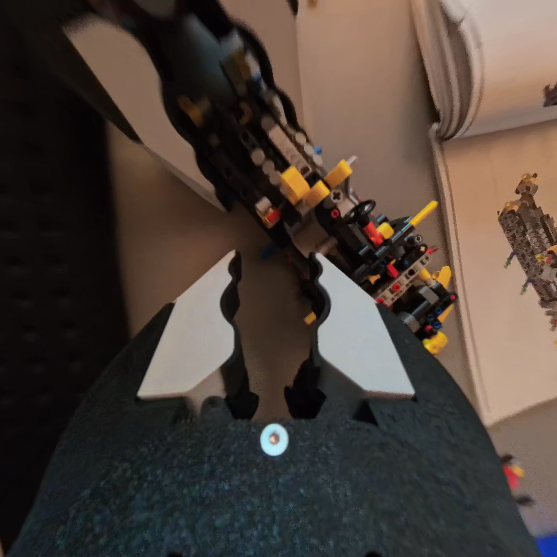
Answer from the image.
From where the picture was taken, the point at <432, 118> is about 0.188 meters away.
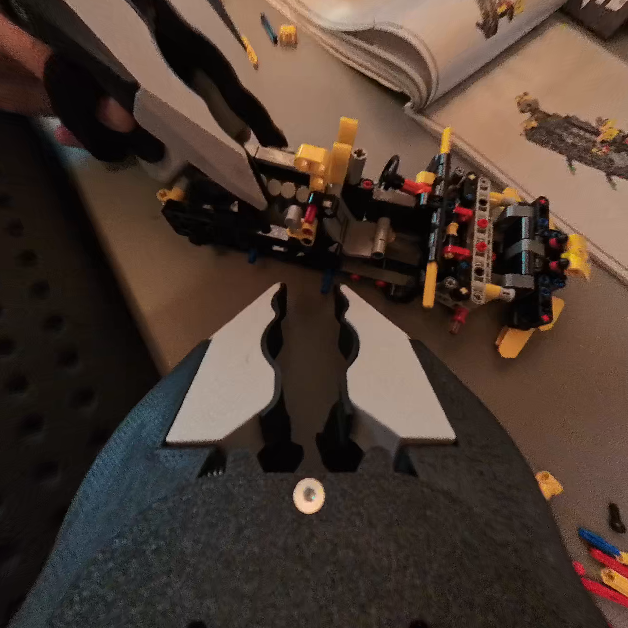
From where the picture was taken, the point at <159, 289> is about 0.164 meters away.
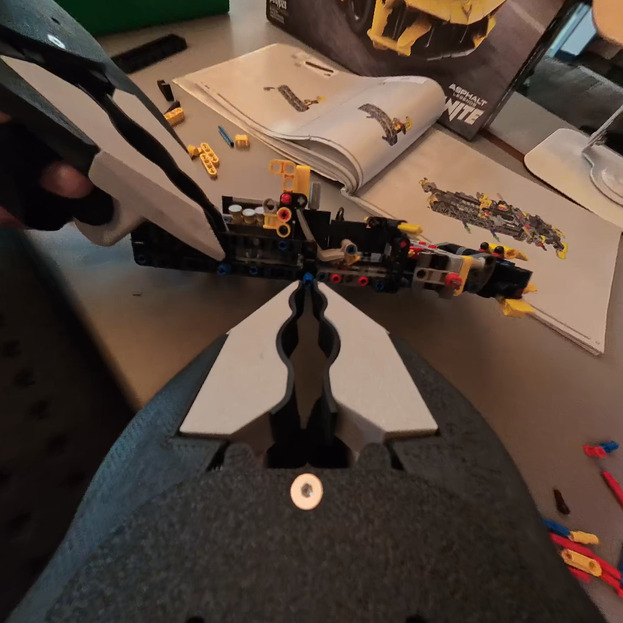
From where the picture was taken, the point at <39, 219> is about 0.132 meters away.
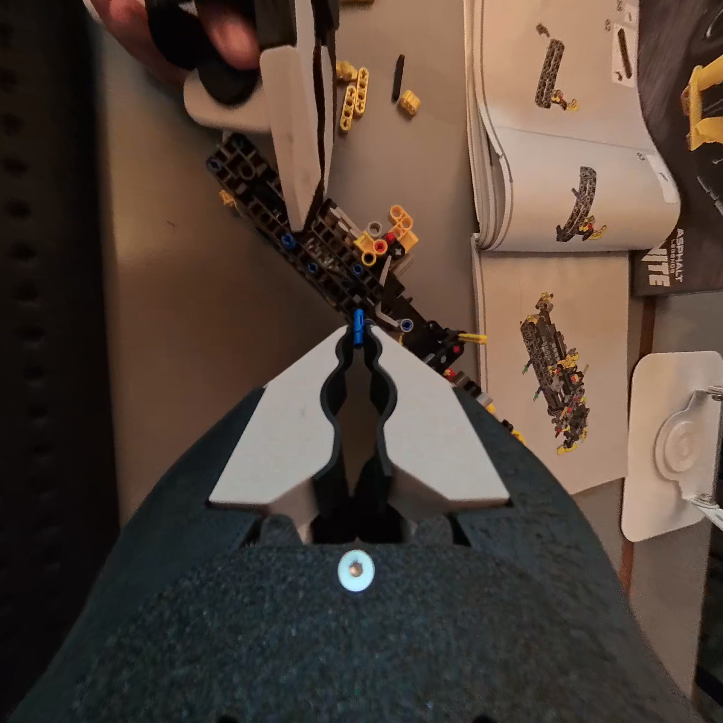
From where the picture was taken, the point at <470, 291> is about 0.269 meters away.
